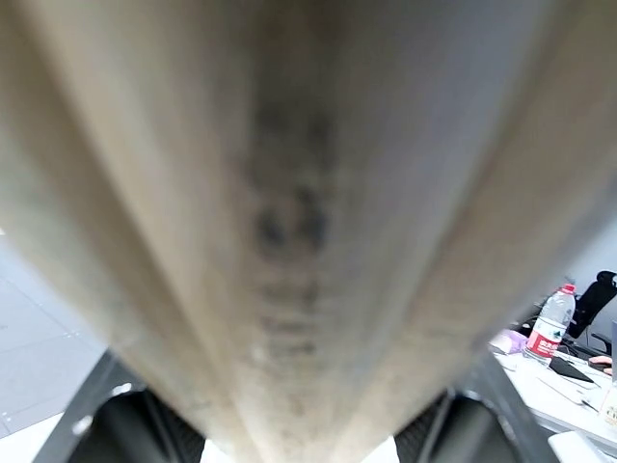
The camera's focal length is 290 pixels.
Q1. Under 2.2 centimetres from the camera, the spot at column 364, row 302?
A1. no

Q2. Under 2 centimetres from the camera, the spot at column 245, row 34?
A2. no

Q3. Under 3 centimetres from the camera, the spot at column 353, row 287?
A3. no

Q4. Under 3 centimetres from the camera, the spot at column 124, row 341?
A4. no

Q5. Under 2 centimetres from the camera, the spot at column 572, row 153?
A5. no

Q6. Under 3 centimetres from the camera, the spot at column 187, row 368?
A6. no

